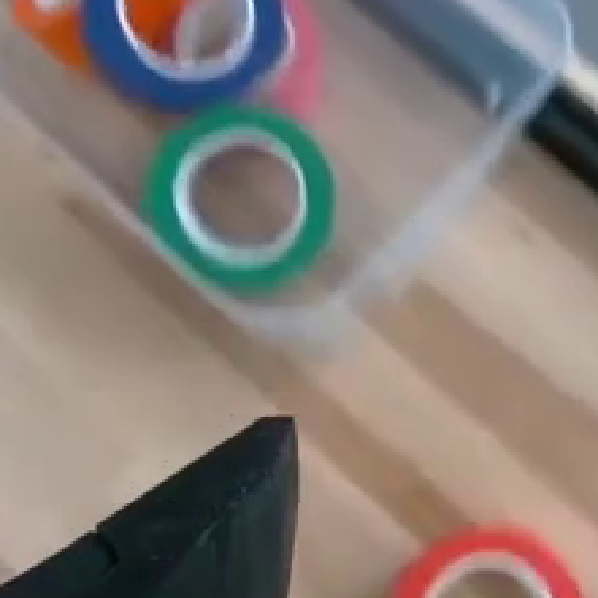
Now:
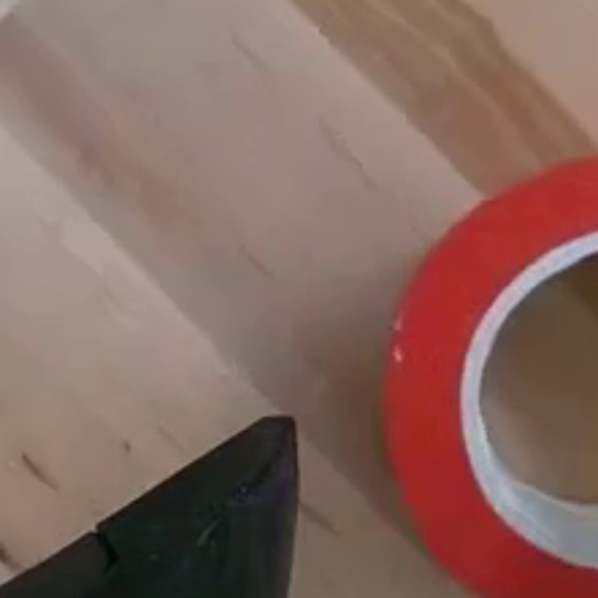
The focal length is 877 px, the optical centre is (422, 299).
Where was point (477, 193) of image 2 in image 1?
[418, 543]
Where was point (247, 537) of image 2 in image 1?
on the gripper
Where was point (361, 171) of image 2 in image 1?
[368, 538]
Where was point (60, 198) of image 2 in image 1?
hidden
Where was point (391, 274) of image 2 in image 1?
[384, 584]
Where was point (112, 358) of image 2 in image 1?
out of view
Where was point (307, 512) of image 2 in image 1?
out of view
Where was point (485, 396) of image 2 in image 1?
out of view
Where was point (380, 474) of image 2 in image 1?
out of view
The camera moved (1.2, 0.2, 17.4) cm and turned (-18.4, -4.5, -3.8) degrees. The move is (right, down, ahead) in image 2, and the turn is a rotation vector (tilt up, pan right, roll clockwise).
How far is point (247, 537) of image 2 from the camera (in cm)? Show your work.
Match in image 1: it moves with the camera, so can't triangulate
Depth by eye ~ 8.3 cm
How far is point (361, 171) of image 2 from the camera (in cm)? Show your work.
Match in image 1: (368, 538)
Lens distortion: small
With the camera's turn undone = (368, 538) rotated by (18.4, 4.5, 3.8) degrees = (432, 249)
Shift in y = 249 - 171 = 78 px
Pixels from centre = 249 - 299 = -50 px
Depth = (focal length * move down - pixels from centre * move ahead) / shift = (877 * 0.2 - (-50) * 17.4) / 78 = (175.4 - (-870)) / 78 = 1045.4 / 78 = 13.4 cm
